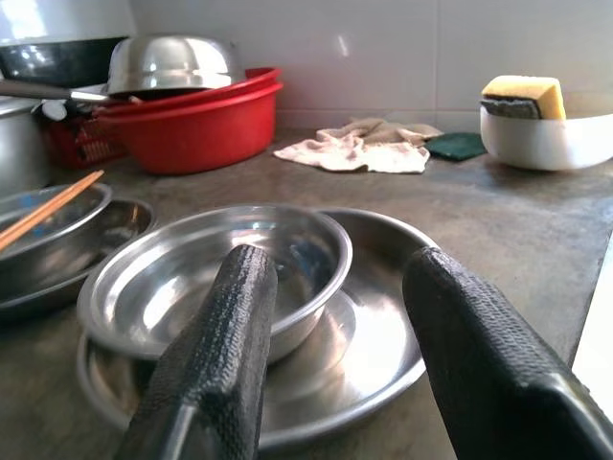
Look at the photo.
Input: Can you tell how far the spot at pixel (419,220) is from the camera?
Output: 33.1 cm
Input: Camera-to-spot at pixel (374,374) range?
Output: 18.7 cm
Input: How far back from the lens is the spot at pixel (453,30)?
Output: 49.6 cm
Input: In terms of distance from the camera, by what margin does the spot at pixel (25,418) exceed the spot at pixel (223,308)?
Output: 12.3 cm
